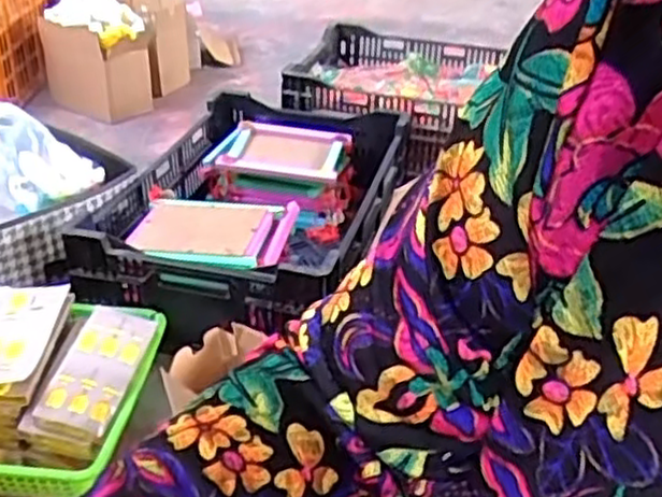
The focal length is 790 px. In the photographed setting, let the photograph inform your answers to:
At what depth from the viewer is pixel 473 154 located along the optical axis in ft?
0.906

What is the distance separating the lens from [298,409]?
1.122 ft

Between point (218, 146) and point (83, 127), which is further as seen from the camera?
point (83, 127)

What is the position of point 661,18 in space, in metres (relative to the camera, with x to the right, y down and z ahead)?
(0.090, -0.063, 0.216)

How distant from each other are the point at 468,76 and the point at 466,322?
1.606 meters

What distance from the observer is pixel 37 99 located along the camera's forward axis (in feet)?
7.275

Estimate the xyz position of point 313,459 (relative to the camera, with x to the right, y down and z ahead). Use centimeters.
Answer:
(-0.7, 8.5, 31.9)

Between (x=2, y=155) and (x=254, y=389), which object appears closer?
(x=254, y=389)

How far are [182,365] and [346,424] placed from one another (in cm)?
61.1

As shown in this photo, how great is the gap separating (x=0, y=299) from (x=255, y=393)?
983 millimetres

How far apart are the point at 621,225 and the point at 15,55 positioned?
219.4cm

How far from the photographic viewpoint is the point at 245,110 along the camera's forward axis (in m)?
1.583

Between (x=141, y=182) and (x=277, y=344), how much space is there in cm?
103.5

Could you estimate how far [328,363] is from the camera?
1.100 ft

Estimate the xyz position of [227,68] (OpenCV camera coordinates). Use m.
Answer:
(-0.307, -0.533, 2.337)

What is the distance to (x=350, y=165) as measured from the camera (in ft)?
5.182

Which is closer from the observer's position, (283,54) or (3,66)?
(3,66)

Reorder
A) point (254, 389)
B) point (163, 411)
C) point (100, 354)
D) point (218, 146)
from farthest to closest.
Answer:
1. point (218, 146)
2. point (163, 411)
3. point (100, 354)
4. point (254, 389)

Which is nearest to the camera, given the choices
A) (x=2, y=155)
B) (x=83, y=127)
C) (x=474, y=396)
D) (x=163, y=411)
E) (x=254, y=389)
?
(x=474, y=396)

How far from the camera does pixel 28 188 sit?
1298 mm

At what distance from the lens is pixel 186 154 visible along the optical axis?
1501 millimetres

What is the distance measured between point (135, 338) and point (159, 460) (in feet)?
2.627

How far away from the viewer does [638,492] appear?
229 mm
